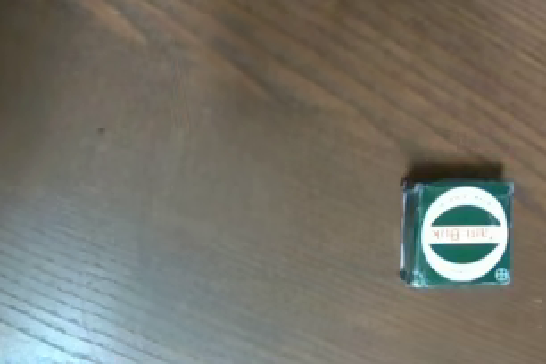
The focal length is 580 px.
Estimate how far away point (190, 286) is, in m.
0.34
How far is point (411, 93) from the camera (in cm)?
36.0
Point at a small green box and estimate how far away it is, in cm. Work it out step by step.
Pixel: (457, 211)
Edge pixels: (402, 233), (511, 233)
Span in the image = 511 - 402 = 109 px
Physical span ≈ 6.7 cm
Distance = focal length × physical span / span in the image = 580 × 6.7 / 109 = 35.7 cm
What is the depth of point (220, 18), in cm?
33.6
